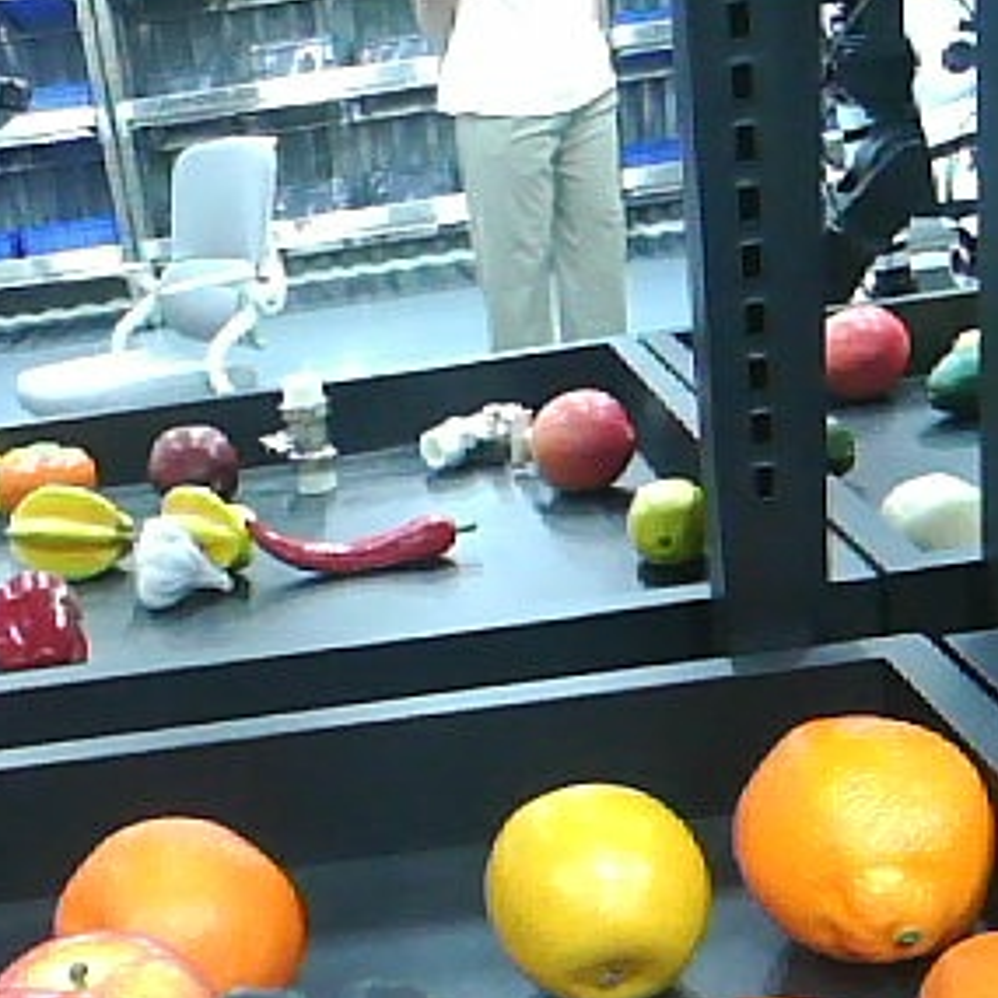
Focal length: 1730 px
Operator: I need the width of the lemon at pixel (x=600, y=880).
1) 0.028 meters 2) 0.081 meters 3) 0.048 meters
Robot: 2
